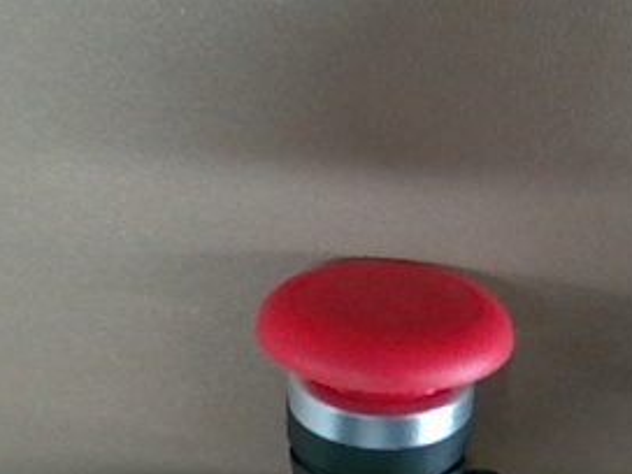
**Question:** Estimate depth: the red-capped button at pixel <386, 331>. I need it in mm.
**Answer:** 137 millimeters

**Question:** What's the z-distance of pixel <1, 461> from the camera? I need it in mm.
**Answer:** 185 millimeters

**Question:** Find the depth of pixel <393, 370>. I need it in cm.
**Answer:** 13.1 centimeters

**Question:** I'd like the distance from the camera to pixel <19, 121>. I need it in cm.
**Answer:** 16.5 centimeters

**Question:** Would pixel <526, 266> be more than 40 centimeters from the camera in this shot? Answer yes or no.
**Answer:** No

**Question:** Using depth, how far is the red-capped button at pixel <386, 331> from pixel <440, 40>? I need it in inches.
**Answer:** 1.9 inches

